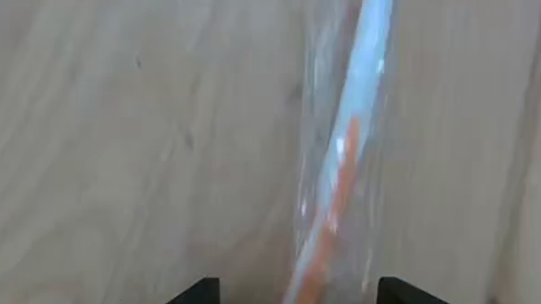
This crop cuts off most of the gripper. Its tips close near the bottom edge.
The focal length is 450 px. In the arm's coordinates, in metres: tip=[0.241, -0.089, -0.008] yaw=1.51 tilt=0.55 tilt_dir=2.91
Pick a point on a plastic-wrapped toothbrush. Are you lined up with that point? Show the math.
Plastic-wrapped toothbrush: pixel (351, 132)
Spot straight below the gripper: (295, 292)
Error right in the image ~ 0.016 m
Error up in the image ~ 0.041 m
Image right, in the arm's axes = (cos(yaw), sin(yaw)) = (cos(1.51), sin(1.51)) = (0.061, 0.998)
Image up, in the arm's axes = (-sin(yaw), cos(yaw)) = (-0.998, 0.061)
Move = error right * image right + error up * image up = 0.016 * (0.061, 0.998) + 0.041 * (-0.998, 0.061) = (-0.040, 0.018) m
Goal = tip + move = (0.241, -0.089) + (-0.040, 0.018) = (0.201, -0.071) m
Length of the move = sqrt((-0.040)**2 + 0.018**2) = 0.044 m
Lined up (within 0.02 m)? 0.044 >= 0.02, so no
